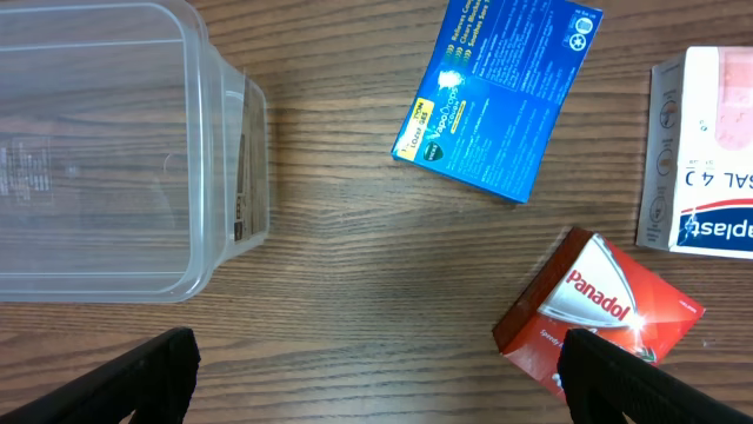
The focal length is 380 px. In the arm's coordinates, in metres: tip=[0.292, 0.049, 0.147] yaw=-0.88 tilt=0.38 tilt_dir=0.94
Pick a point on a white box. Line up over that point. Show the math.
White box: at (697, 210)
Where the gripper would land: (398, 249)
Offset right in the picture ≈ 0.155 m
Offset up in the picture ≈ 0.030 m
Picture right, in the arm's axes = (cos(yaw), sin(yaw)) = (cos(-0.88), sin(-0.88)) = (0.637, -0.771)
Picture up, in the arm's axes = (-sin(yaw), cos(yaw)) = (0.771, 0.637)
Move = offset right × picture right + offset up × picture up = 0.155 × (0.637, -0.771) + 0.030 × (0.771, 0.637) = (0.122, -0.100) m
Target = tip + move = (0.292, 0.049) + (0.122, -0.100) = (0.414, -0.051) m
Length of the move = √(0.122² + (-0.100)²) = 0.158 m
Already lined up (within 0.02 m)? 0.158 ≥ 0.02, so no
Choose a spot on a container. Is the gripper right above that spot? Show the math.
Container: at (134, 186)
Where the gripper would land: (398, 249)
Offset right in the picture ≈ -0.190 m
Offset up in the picture ≈ 0.040 m
Picture right, in the arm's axes = (cos(yaw), sin(yaw)) = (cos(-0.88), sin(-0.88)) = (0.637, -0.771)
Picture up, in the arm's axes = (-sin(yaw), cos(yaw)) = (0.771, 0.637)
Move = offset right × picture right + offset up × picture up = -0.190 × (0.637, -0.771) + 0.040 × (0.771, 0.637) = (-0.090, 0.172) m
Target = tip + move = (0.292, 0.049) + (-0.090, 0.172) = (0.202, 0.221) m
Length of the move = √((-0.090)² + 0.172²) = 0.194 m
Lined up (within 0.02 m)? 0.194 ≥ 0.02, so no
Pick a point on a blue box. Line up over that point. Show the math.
Blue box: at (513, 42)
Where the gripper would land: (398, 249)
Offset right in the picture ≈ 0.064 m
Offset up in the picture ≈ 0.121 m
Picture right, in the arm's axes = (cos(yaw), sin(yaw)) = (cos(-0.88), sin(-0.88)) = (0.637, -0.771)
Picture up, in the arm's axes = (-sin(yaw), cos(yaw)) = (0.771, 0.637)
Move = offset right × picture right + offset up × picture up = 0.064 × (0.637, -0.771) + 0.121 × (0.771, 0.637) = (0.134, 0.028) m
Target = tip + move = (0.292, 0.049) + (0.134, 0.028) = (0.426, 0.077) m
Length of the move = √(0.134² + 0.028²) = 0.137 m
Already lined up (within 0.02 m)? 0.137 ≥ 0.02, so no
